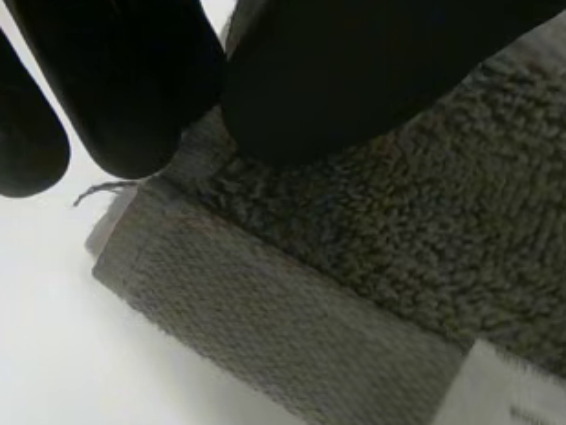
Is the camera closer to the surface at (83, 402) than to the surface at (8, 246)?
Yep
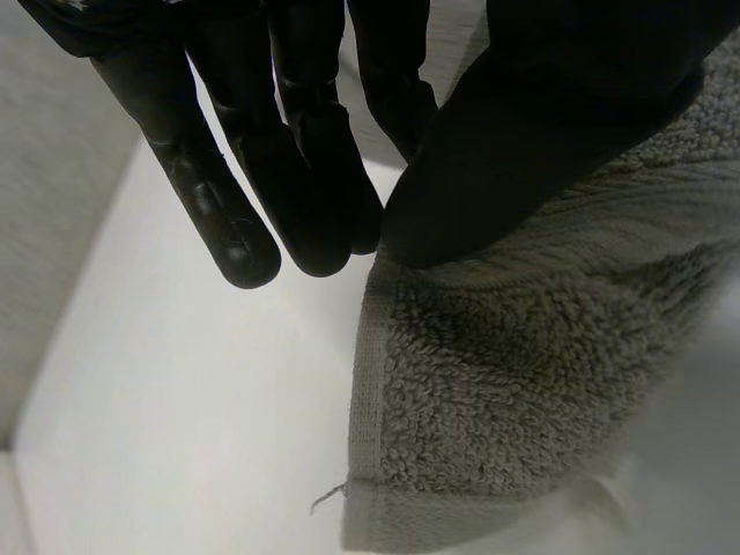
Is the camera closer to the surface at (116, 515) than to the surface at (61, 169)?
Yep
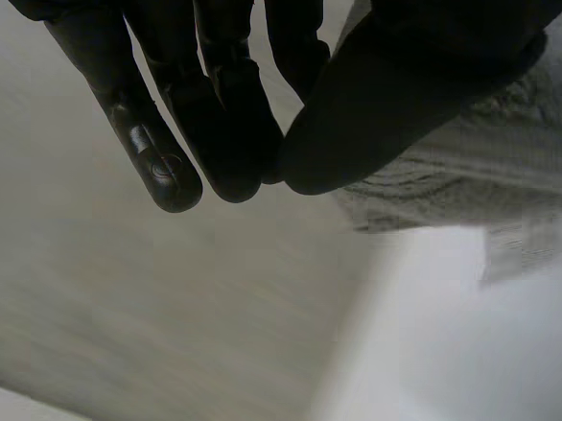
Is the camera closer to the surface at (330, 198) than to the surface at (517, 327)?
Nope
